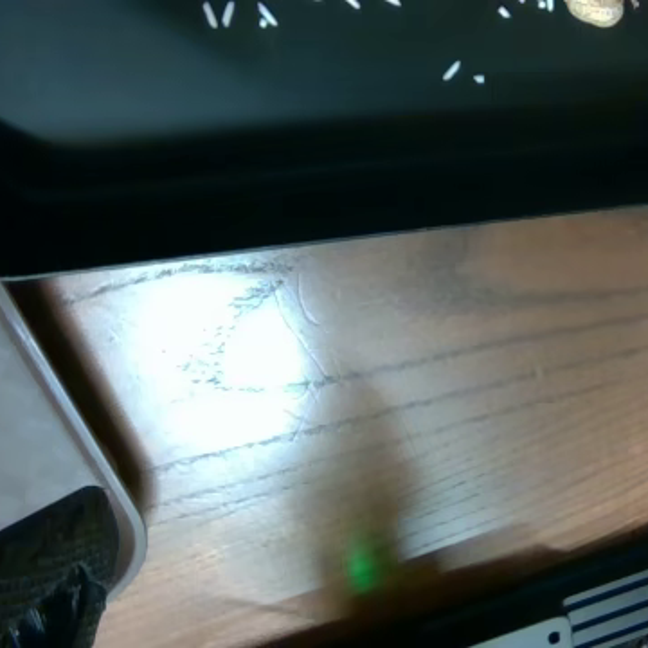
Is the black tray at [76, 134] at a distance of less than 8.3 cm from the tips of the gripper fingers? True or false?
false
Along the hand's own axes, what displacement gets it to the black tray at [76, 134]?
left 9.3 cm, up 5.1 cm, forward 10.4 cm
